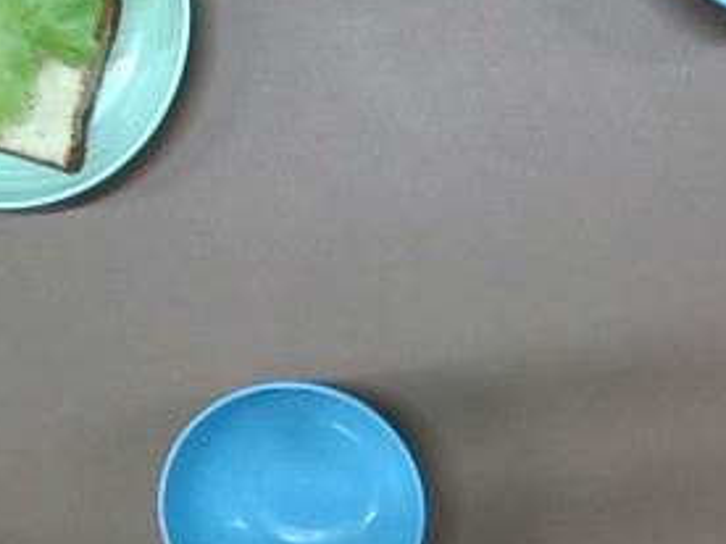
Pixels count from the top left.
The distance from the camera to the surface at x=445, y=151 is 545 mm.
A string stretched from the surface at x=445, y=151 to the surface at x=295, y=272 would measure 103 mm.
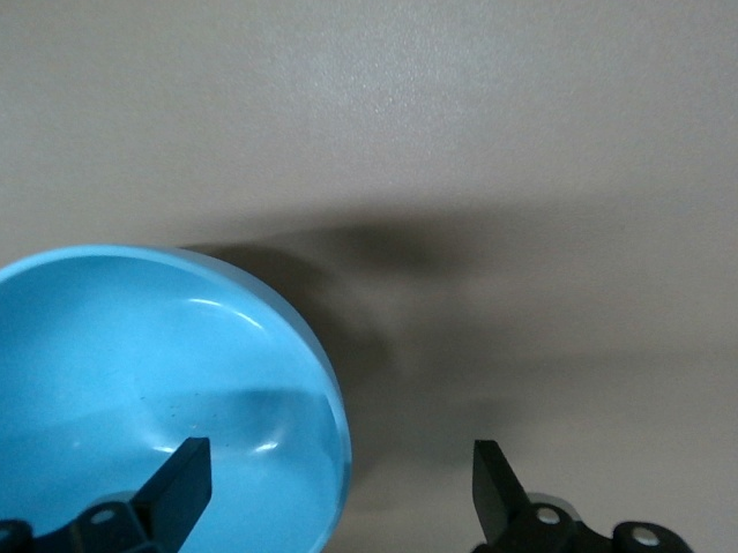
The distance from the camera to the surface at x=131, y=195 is 175 mm.
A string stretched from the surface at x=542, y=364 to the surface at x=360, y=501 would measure 104 mm.
